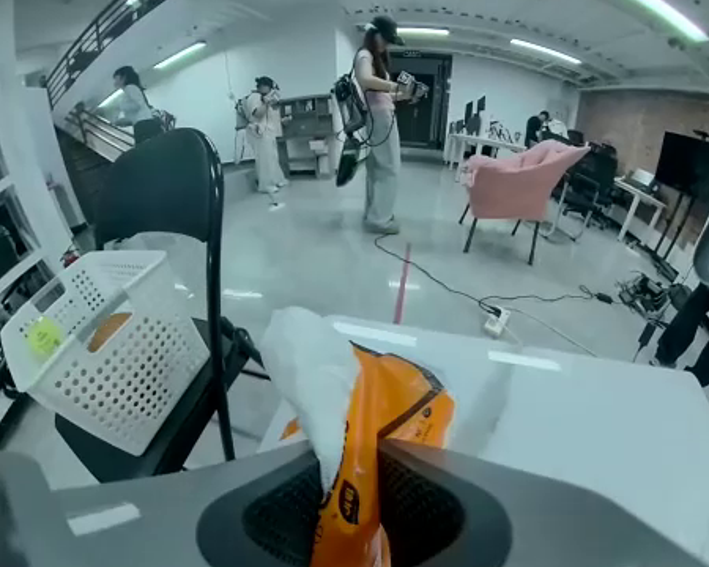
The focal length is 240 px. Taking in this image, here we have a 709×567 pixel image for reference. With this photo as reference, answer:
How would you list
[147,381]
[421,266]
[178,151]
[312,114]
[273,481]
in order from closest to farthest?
[273,481]
[147,381]
[178,151]
[421,266]
[312,114]

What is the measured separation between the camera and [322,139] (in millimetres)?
3439

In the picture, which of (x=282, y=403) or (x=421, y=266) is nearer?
(x=282, y=403)

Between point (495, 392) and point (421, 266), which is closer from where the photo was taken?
point (495, 392)

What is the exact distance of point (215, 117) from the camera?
12.036ft

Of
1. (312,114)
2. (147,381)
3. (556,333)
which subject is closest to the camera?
(147,381)

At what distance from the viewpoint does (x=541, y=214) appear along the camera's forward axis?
1.346m

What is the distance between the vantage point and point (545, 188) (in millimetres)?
1228

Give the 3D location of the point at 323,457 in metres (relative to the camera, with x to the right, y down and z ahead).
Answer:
(-0.012, 0.062, 0.071)

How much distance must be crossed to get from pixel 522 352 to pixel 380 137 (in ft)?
5.556

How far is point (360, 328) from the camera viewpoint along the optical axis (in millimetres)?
423

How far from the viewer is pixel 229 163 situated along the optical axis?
413.5 centimetres

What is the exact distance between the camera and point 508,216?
1.426 m

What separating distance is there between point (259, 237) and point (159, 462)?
1.862 metres

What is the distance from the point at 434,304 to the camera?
1144mm

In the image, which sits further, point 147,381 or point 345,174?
point 345,174

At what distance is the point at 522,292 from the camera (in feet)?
4.004

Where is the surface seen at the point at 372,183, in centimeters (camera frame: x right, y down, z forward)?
(13.5, -77.1, 179.5)

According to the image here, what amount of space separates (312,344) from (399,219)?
6.960ft

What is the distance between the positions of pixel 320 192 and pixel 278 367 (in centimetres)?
308.4

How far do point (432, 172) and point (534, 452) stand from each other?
4.621 m

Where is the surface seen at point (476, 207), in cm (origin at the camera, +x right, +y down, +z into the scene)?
(81.6, -53.6, 149.9)

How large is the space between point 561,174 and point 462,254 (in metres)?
0.841
